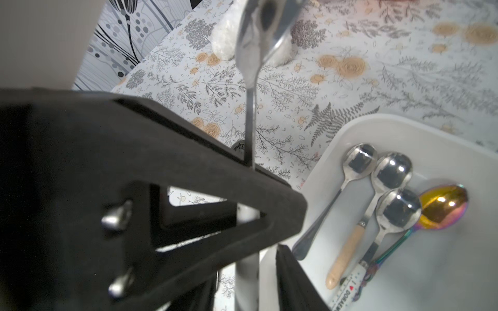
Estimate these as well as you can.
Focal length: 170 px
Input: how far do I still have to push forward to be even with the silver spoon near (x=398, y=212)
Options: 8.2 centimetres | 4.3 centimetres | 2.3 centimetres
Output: 8.2 centimetres
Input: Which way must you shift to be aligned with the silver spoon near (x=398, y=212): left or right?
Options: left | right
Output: right
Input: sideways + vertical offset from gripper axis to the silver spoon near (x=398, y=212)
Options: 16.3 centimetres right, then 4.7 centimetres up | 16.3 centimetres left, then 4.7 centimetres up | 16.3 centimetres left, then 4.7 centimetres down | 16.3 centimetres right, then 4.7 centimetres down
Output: 16.3 centimetres right, then 4.7 centimetres down
